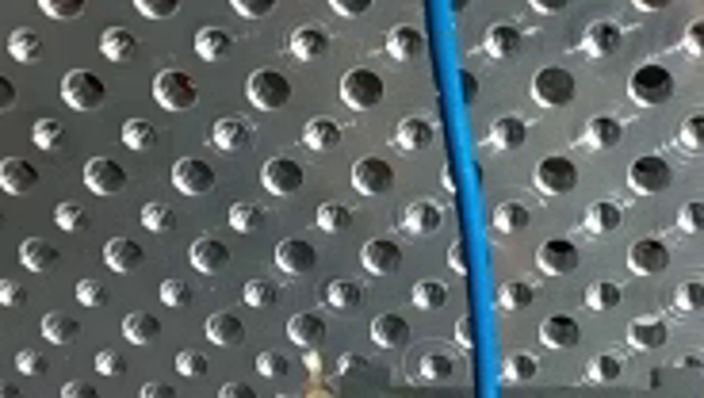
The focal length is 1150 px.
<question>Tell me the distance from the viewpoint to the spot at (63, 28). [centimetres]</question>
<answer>25.2cm</answer>
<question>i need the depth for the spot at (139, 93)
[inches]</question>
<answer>10.0in</answer>
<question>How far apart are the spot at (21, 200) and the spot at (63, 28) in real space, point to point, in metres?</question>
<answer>0.044m</answer>
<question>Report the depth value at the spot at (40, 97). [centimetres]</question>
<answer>26.1cm</answer>
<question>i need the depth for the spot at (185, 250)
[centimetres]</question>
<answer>27.1cm</answer>
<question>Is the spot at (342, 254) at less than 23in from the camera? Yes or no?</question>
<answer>yes</answer>
